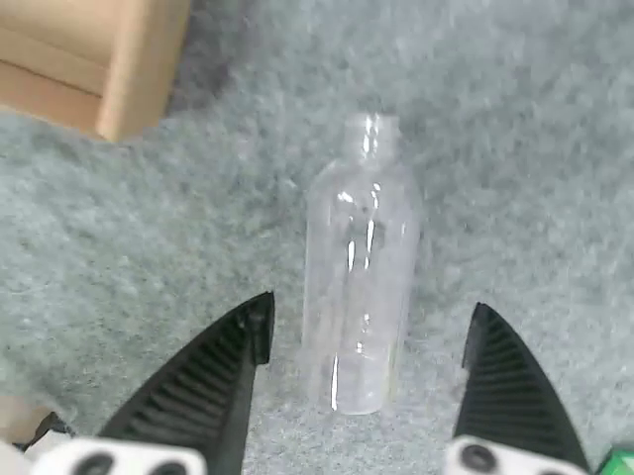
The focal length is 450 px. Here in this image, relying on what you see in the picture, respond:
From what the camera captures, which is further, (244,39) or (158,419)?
(244,39)

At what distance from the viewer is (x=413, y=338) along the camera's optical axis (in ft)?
0.704

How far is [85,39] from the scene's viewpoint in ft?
0.524

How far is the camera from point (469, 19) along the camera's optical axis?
16.7 centimetres

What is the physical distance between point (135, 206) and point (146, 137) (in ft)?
0.094

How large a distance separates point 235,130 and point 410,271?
0.319ft

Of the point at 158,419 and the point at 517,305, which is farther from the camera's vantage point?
the point at 517,305

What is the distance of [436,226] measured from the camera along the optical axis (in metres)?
0.195

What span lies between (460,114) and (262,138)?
3.13 inches

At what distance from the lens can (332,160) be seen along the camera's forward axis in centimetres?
18.1

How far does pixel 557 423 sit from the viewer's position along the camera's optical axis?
8.3cm

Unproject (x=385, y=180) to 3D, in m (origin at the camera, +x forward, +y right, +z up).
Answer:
(0.186, 0.025, 0.024)

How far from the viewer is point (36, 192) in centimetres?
17.7

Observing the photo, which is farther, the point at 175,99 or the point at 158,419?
the point at 175,99

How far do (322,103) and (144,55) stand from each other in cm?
6.9

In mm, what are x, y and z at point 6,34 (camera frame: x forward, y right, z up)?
(157, -114, 73)

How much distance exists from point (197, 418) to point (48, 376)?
160 millimetres

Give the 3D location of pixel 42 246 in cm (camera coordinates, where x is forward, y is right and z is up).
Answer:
(18.5, -11.7, -0.4)

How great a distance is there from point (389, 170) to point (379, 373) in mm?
101

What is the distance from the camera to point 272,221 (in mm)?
188

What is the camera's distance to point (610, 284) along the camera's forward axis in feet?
0.697
